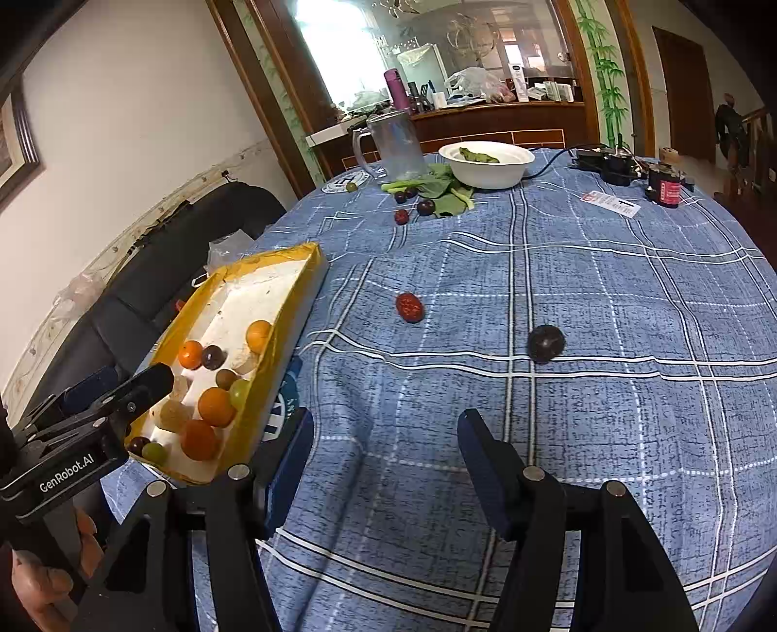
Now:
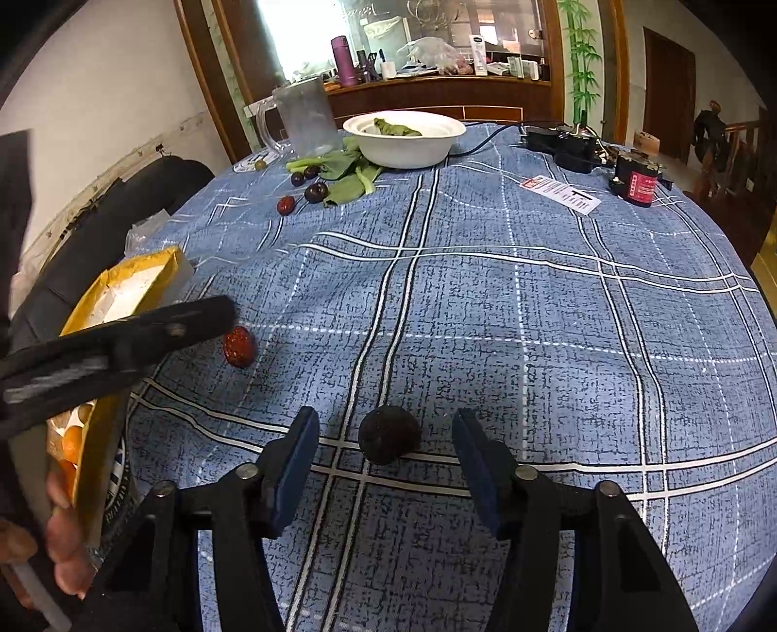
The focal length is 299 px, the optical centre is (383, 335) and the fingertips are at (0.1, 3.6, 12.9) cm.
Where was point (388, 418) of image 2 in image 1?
[548, 330]
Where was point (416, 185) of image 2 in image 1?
[511, 201]
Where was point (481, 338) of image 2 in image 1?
[581, 293]
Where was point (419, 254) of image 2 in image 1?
[527, 247]
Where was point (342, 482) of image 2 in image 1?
[519, 380]
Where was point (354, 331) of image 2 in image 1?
[498, 295]
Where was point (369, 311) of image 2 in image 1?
[504, 282]
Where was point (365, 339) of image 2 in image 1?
[508, 298]
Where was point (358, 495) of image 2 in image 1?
[532, 386]
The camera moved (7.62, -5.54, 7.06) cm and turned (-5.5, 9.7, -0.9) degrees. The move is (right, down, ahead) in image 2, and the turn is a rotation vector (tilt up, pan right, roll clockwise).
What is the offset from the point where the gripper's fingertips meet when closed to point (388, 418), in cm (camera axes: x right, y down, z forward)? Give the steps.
Match in image 1: (548, 330)
Lens distortion: large, but it mostly cancels out here
Corrected for the turn = (548, 330) rotated by (5.5, -9.7, 0.9) degrees = (488, 305)
Shift in y = 305 - 418 = -113 px
Pixels from centre = 305 - 335 = -30 px
Depth = (focal length · move down - pixels from centre · move ahead) / shift = (299 · (-5.54) - (-30) · 7.06) / (-113) = (-1656.46 - (-211.8)) / (-113) = -1444.66 / (-113) = 12.8 cm
Right of the camera = (x - centre x) · depth / focal length = (388 - 383) · 12.8 / 299 = 0.2 cm
Down from the camera = (y - centre y) · depth / focal length = (418 - 335) · 12.8 / 299 = 3.6 cm
Offset = (right, down, depth) - fingertips = (0.2, 3.6, 12.8) - (0.1, 3.6, 12.9) = (0.1, 0.0, -0.1) cm
Between the fingers? yes
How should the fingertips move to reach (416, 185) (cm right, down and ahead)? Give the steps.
Match in image 1: (511, 201)
Lens distortion: too large to triangulate
Depth ≈ 28.5 cm
Right of the camera ≈ 3.5 cm
Down from the camera ≈ -15.8 cm
Offset = (right, down, depth) - fingertips = (3.5, -15.8, 28.5) - (0.1, 3.6, 12.9) = (3.4, -19.4, 15.6) cm
Between the fingers? no
